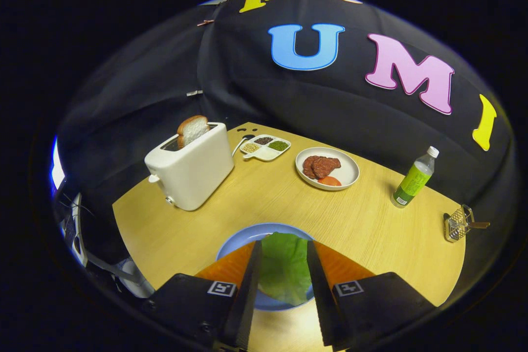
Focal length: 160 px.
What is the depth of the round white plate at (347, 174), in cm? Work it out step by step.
Real size ~ 20.6 cm
Edge pixels: (296, 159), (358, 177)
Size in the image = sqrt((358 - 296)**2 + (177 - 159)**2) = 65 px
Depth = focal length * real size / size in the image = 160 * 20.6 / 65 = 50.7 cm
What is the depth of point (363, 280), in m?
0.07
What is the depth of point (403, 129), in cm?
44.2
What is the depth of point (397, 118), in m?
0.43
